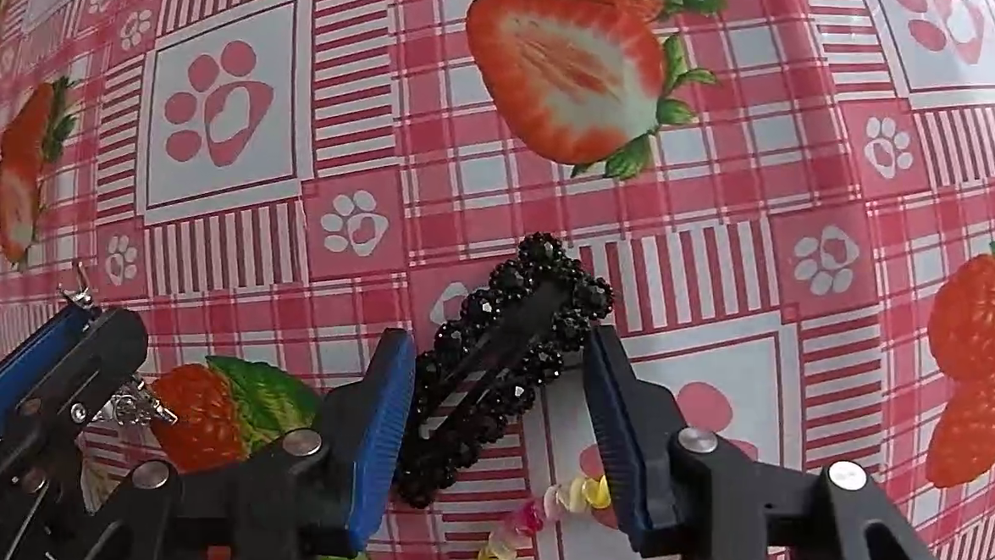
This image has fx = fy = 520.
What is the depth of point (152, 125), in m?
0.16
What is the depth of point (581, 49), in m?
0.14
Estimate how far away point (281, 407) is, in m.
0.14
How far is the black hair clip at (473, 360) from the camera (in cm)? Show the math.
Actual span: about 3.0 cm
Edges: (440, 327), (525, 412)
Span in the image = sqrt((525 - 440)^2 + (412 - 327)^2) = 120 px
Depth = focal length * actual span / span in the image = 520 * 3.0 / 120 = 13.0 cm
